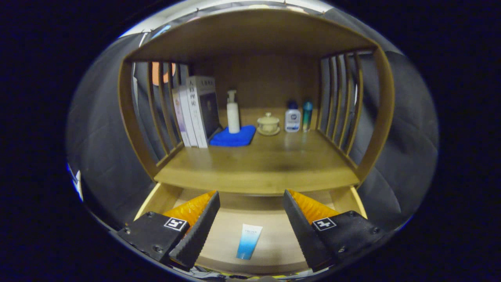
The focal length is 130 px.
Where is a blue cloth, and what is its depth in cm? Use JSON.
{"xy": [225, 139], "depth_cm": 41.4}
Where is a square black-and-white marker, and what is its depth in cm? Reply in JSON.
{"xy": [324, 223], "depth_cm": 6.0}
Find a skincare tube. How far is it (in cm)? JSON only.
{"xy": [251, 230], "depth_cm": 24.0}
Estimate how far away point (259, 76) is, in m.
0.411
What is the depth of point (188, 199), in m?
0.323
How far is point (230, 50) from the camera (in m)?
0.295
